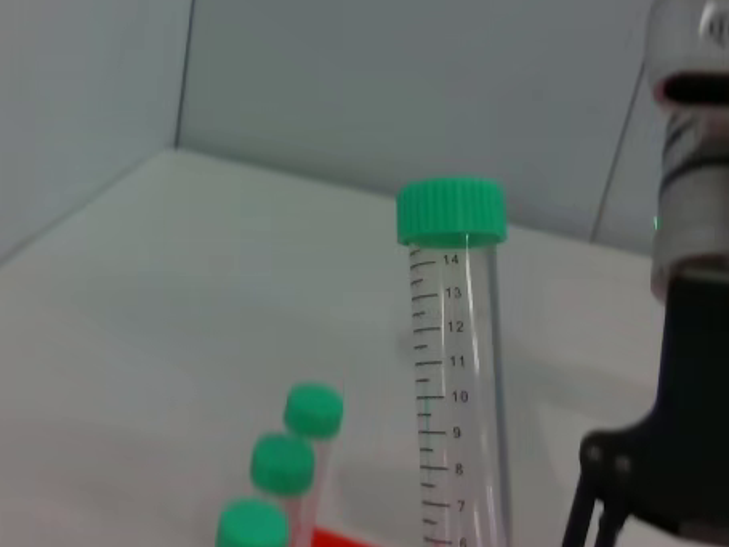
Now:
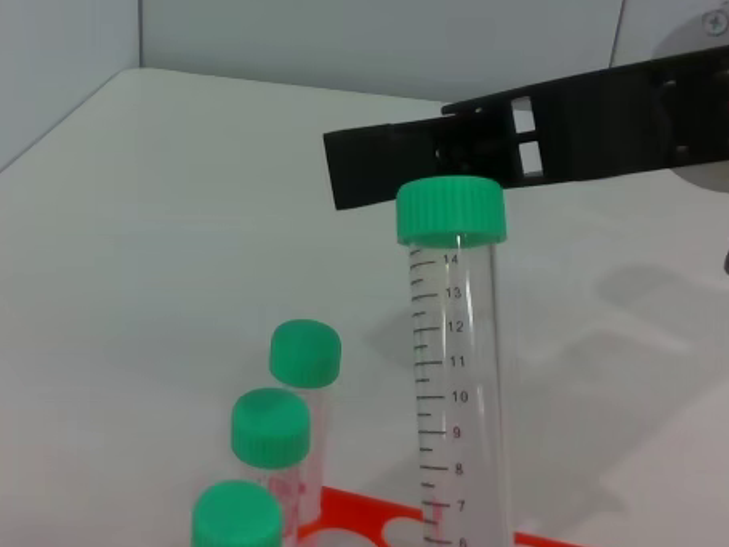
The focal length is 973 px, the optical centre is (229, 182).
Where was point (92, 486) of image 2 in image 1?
[113, 512]
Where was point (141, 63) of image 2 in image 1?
[177, 143]
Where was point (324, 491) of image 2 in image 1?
[315, 531]
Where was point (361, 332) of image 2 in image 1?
[355, 408]
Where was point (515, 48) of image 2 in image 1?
[516, 169]
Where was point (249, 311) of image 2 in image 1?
[258, 379]
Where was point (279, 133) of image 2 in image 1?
[296, 222]
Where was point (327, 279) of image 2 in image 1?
[329, 358]
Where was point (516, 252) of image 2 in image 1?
[500, 353]
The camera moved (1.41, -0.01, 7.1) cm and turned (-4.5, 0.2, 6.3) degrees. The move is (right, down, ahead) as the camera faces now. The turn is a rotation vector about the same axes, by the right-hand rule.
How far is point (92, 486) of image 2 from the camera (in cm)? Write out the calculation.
Match in image 1: (113, 512)
Lens distortion: small
Without the rotation = (113, 512) rotated by (4.5, -0.2, -6.3) degrees = (144, 440)
Parallax in x = 144 − 92 = 52 px
Pixels from centre = 144 − 229 = -85 px
Depth = (focal length × move right − pixels from centre × move ahead) ÷ parallax = (973 × 1.41 − (-85) × 7.1) ÷ 52 = (1371.93 − (-603.5)) ÷ 52 = 1975.43 ÷ 52 = 38.0 cm
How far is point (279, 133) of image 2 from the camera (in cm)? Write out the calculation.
Match in image 1: (296, 222)
Lens distortion: small
Without the rotation = (296, 222) rotated by (4.5, -0.2, -6.3) degrees = (292, 138)
Parallax in x = 292 − 279 = 13 px
Pixels from centre = 292 − 229 = 63 px
Depth = (focal length × move right − pixels from centre × move ahead) ÷ parallax = (973 × 1.41 − 63 × 7.1) ÷ 13 = (1371.93 − 447.3) ÷ 13 = 924.63 ÷ 13 = 71.1 cm
